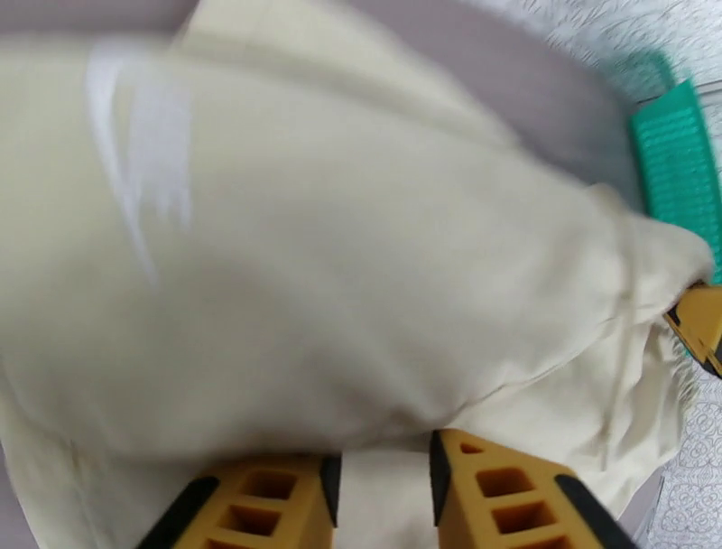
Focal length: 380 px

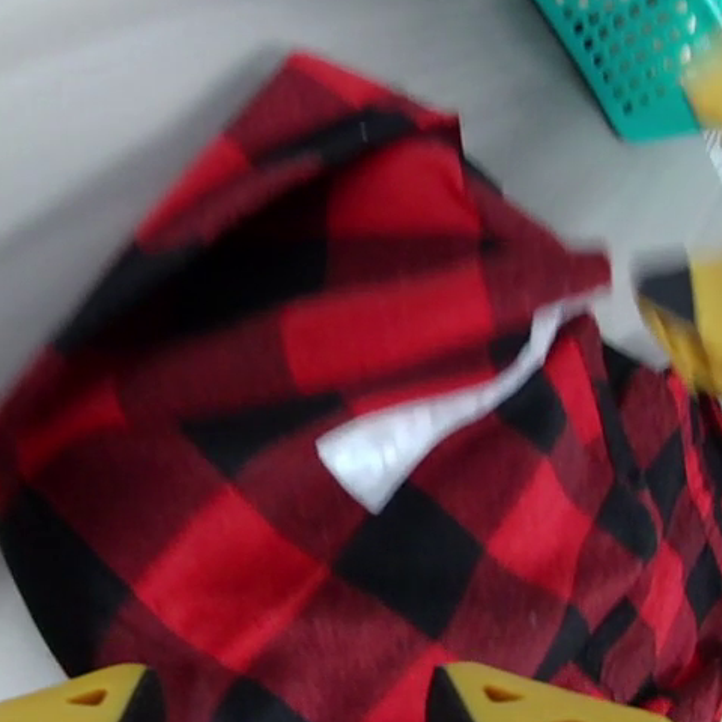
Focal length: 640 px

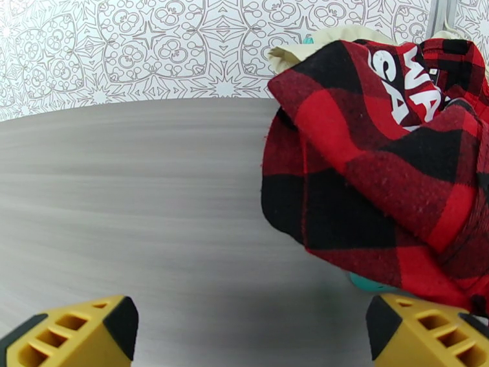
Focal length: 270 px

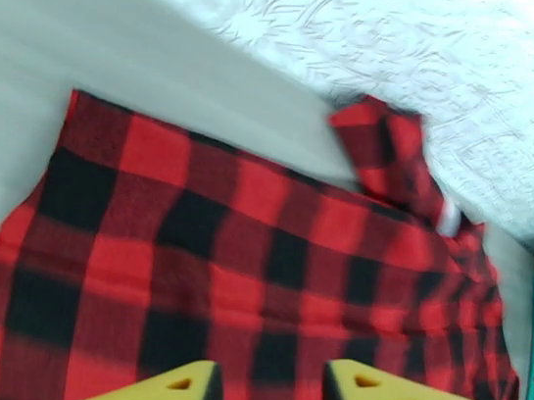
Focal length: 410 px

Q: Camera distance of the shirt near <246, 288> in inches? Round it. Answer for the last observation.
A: 10 inches
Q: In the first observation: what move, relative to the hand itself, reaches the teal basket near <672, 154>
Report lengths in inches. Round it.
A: right: 13 inches, then up: 2 inches, then forward: 11 inches
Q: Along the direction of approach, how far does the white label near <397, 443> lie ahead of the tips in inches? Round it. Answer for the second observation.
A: 4 inches
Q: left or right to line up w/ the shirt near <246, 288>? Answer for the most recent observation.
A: left
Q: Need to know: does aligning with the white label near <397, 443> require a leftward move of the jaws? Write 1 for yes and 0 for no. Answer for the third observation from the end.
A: 0
